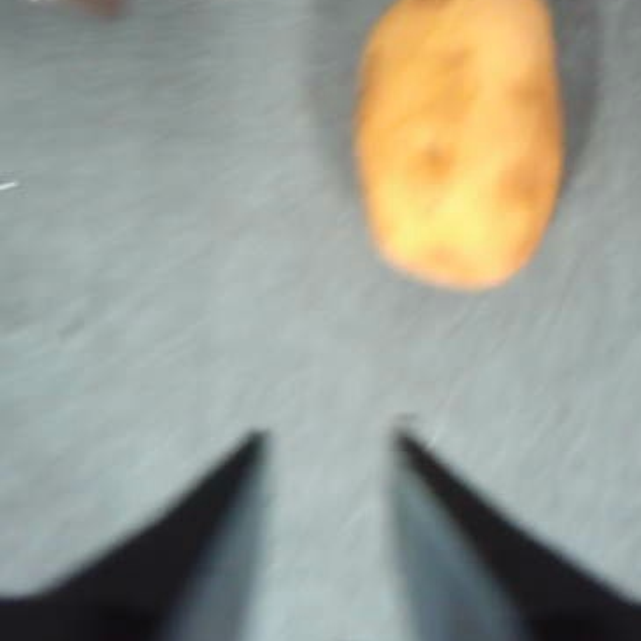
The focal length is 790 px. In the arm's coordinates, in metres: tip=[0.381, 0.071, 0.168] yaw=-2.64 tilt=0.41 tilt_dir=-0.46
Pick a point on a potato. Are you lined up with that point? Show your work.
Potato: pixel (457, 137)
Spot straight below the gripper: (437, 349)
Gap right in the picture: about 0.011 m
Gap up in the picture: about 0.066 m
Picture right, in the arm's axes = (cos(yaw), sin(yaw)) = (cos(-2.64), sin(-2.64)) = (-0.877, -0.481)
Picture up, in the arm's axes = (-sin(yaw), cos(yaw)) = (0.481, -0.877)
Move = gap right * picture right + gap up * picture up = 0.011 * (-0.877, -0.481) + 0.066 * (0.481, -0.877) = (0.022, -0.063) m
New position = tip + move = (0.381, 0.071) + (0.022, -0.063) = (0.403, 0.008) m
Distance to move = sqrt(0.022^2 + (-0.063)^2) = 0.067 m
Lined up (within 0.02 m)? 0.067 >= 0.02, so no
